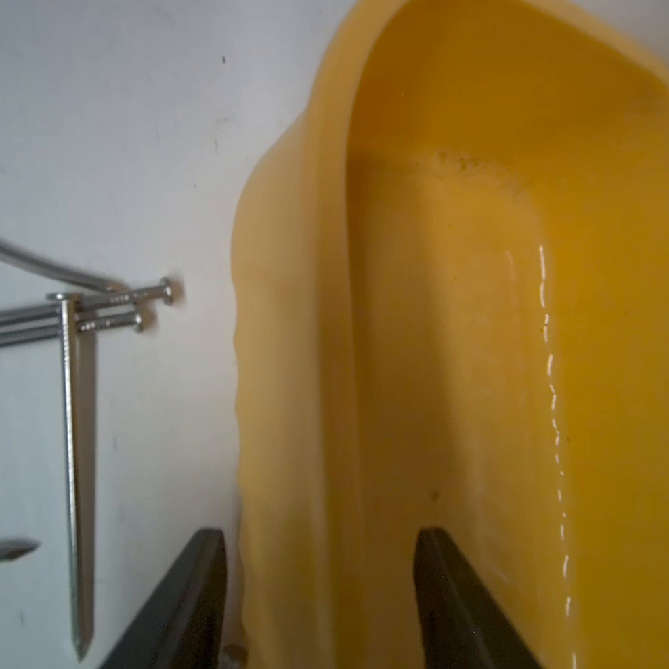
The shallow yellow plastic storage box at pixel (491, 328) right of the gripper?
yes

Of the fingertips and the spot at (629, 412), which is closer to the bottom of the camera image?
The fingertips.

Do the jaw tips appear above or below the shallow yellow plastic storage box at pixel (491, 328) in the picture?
Below.

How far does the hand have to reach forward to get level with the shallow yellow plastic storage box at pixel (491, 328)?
89 millimetres forward.

